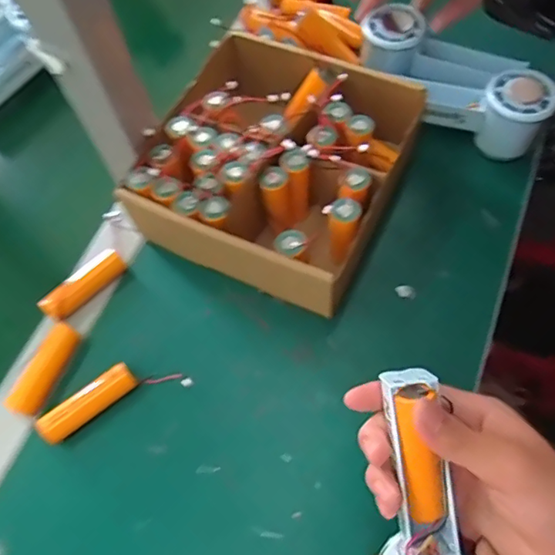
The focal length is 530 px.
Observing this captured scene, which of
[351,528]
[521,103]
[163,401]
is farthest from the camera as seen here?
[521,103]

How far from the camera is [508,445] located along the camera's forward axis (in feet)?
0.85

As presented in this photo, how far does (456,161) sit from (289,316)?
0.21 meters

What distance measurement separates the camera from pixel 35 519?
1.197 feet

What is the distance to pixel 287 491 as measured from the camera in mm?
368

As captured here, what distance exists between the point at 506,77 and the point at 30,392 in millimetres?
463

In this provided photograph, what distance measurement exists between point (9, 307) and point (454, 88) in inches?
35.33

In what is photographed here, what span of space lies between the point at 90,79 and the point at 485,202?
328 millimetres

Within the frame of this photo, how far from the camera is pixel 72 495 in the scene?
1.220 feet

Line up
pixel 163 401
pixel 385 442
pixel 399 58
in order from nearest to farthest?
1. pixel 385 442
2. pixel 163 401
3. pixel 399 58

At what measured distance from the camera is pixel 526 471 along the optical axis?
250 mm

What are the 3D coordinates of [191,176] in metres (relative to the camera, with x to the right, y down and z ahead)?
(-0.066, -0.078, 0.407)

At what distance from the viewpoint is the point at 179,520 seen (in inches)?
14.37

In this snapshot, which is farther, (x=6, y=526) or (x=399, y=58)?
(x=399, y=58)

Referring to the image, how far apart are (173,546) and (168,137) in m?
0.30

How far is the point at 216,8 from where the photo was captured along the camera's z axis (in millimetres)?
1097

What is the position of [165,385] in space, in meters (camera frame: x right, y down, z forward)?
(-0.084, 0.082, 0.396)

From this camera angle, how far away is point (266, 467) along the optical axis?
14.74 inches

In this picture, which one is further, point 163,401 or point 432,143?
point 432,143

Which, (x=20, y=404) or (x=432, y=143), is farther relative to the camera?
(x=432, y=143)

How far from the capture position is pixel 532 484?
0.812 ft

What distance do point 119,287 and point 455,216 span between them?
0.975ft

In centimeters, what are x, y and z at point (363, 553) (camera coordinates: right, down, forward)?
(5.7, 18.2, 34.8)
